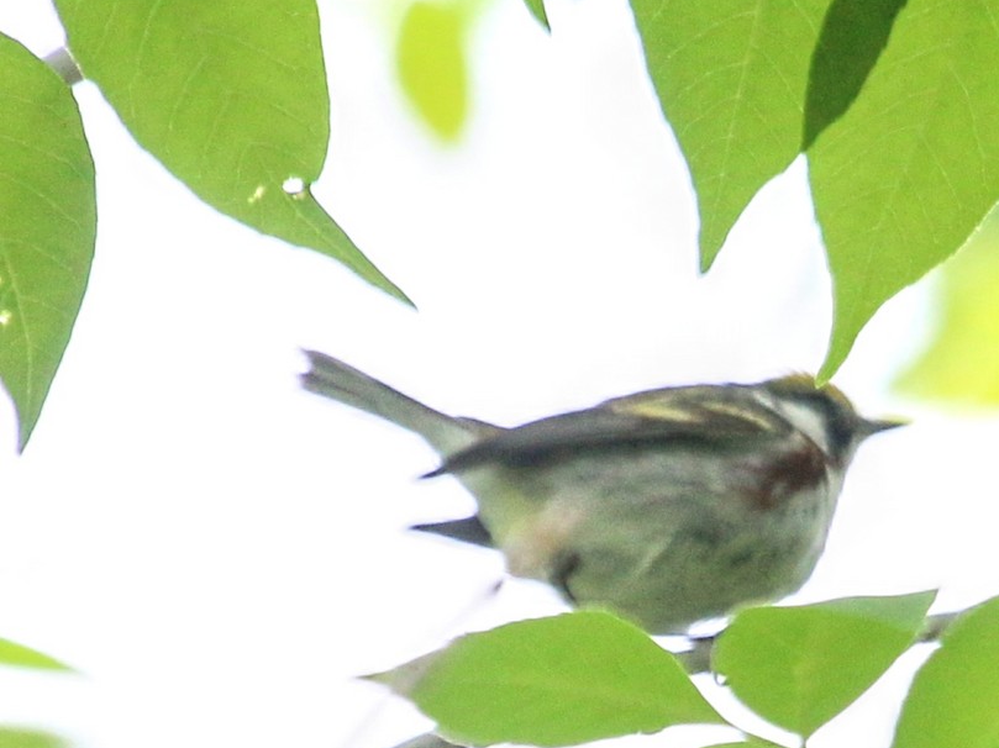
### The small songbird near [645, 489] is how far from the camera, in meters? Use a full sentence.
Seen from the camera, the small songbird near [645, 489] lies at a depth of 0.459 meters.

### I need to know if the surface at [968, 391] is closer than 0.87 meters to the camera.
yes

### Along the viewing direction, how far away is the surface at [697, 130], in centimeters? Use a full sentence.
The surface at [697, 130] is at a depth of 25.1 centimeters.

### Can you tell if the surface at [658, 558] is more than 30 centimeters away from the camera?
yes

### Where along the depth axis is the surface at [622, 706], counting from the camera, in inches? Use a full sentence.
The camera is separated from the surface at [622, 706] by 10.4 inches.

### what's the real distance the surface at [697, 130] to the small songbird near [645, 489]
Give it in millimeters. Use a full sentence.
The real-world distance between the surface at [697, 130] and the small songbird near [645, 489] is approximately 212 millimeters.

